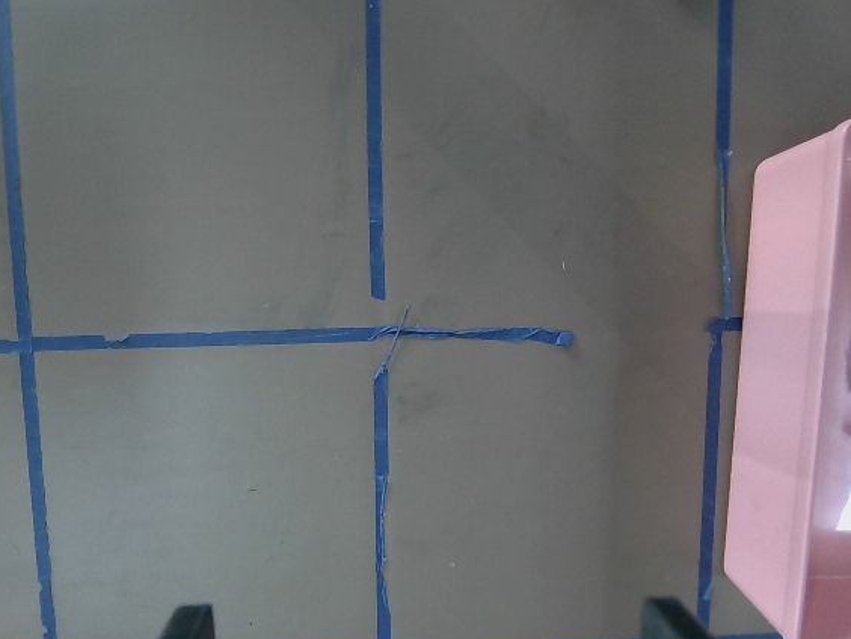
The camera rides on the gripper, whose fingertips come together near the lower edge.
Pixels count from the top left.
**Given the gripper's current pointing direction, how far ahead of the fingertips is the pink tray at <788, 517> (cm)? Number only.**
26

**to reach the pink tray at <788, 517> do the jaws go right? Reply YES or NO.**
YES

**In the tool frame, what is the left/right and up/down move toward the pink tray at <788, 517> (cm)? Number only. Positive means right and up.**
[24, -6]

